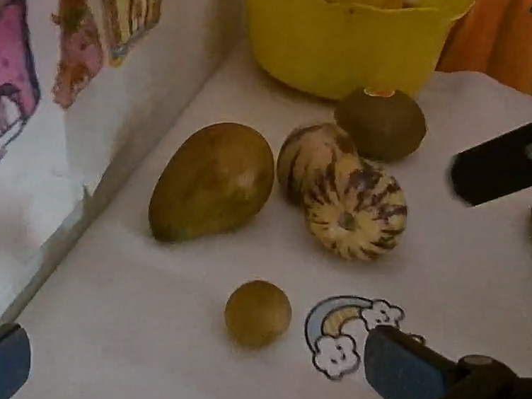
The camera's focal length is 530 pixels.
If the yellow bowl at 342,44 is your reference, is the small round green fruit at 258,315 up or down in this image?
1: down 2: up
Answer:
1
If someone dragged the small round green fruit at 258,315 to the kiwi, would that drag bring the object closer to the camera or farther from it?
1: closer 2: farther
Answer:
2
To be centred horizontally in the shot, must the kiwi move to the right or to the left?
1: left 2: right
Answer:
1
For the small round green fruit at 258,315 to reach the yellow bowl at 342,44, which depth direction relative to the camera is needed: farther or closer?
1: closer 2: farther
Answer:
2
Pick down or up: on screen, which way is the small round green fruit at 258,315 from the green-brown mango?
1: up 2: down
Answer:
2
